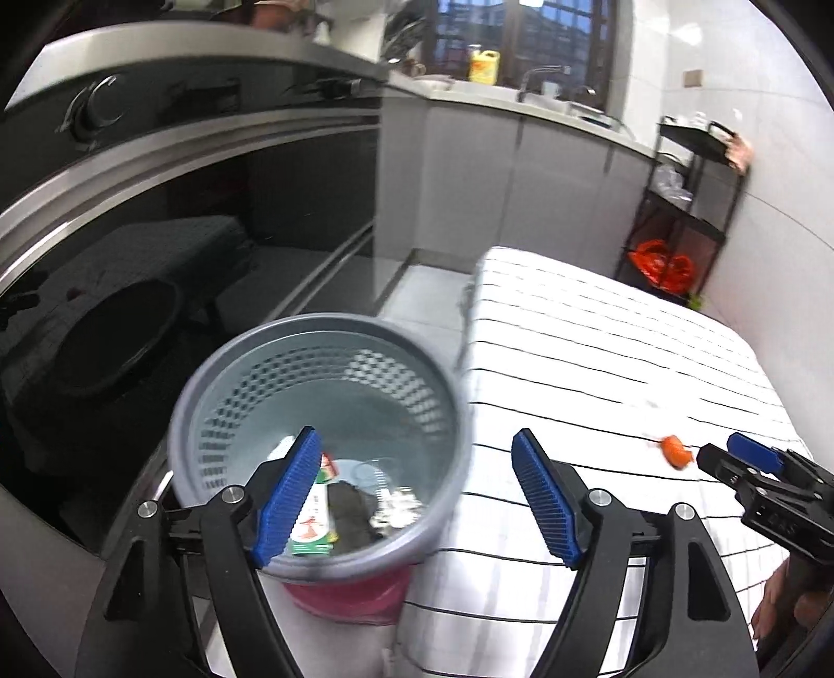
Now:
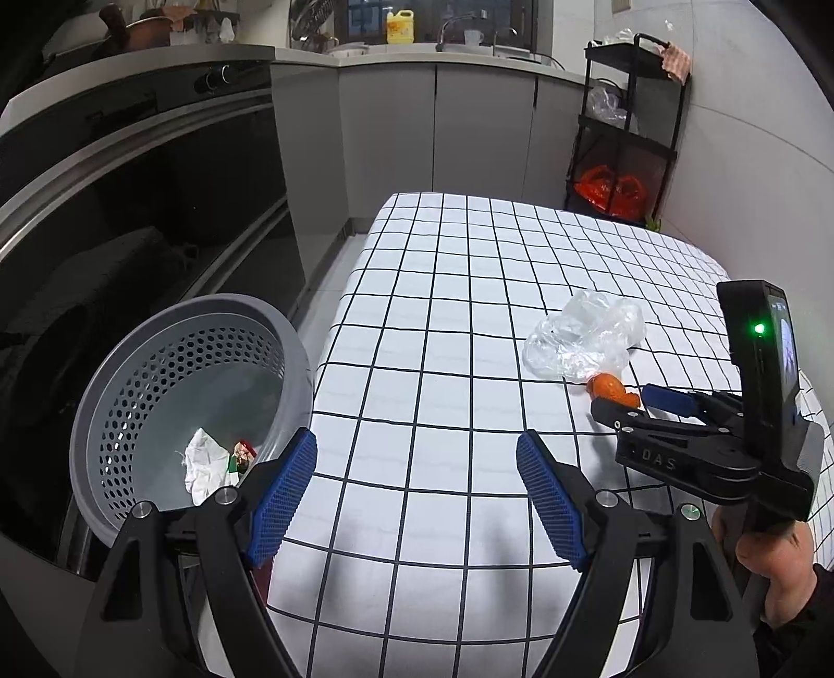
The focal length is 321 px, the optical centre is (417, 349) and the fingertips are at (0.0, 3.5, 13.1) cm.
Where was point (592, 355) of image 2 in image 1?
[666, 420]
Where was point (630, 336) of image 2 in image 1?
[689, 408]
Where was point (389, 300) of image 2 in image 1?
[515, 352]
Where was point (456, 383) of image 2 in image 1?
[573, 430]
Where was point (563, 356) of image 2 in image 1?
[646, 419]
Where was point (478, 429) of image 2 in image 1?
[590, 467]
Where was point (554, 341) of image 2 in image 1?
[641, 407]
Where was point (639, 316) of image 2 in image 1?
[699, 395]
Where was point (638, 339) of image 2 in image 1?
[694, 411]
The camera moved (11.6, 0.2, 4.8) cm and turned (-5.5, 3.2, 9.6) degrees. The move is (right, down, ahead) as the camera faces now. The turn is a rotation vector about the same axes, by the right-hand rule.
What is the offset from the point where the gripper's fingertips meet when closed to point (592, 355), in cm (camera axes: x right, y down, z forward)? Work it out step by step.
Same point in image 1: (666, 420)
Lens distortion: too large to triangulate
Depth by eye ~ 23.1 cm
Right of the camera ~ 14.1 cm
Down from the camera ~ 0.5 cm
Offset = (right, down, depth) - fingertips = (14.1, 0.5, 23.1) - (0.0, 3.5, 13.1) = (14.1, -3.0, 10.0) cm
If I closed now, would that point be between the fingertips? no
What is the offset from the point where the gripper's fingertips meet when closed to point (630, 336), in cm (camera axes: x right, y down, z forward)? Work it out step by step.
Same point in image 1: (689, 408)
Lens distortion: too large to triangulate
Depth by eye ~ 24.4 cm
Right of the camera ~ 19.3 cm
Down from the camera ~ -1.2 cm
Offset = (right, down, depth) - fingertips = (19.3, -1.2, 24.4) - (0.0, 3.5, 13.1) = (19.3, -4.7, 11.3) cm
If I closed now, would that point be between the fingertips? no
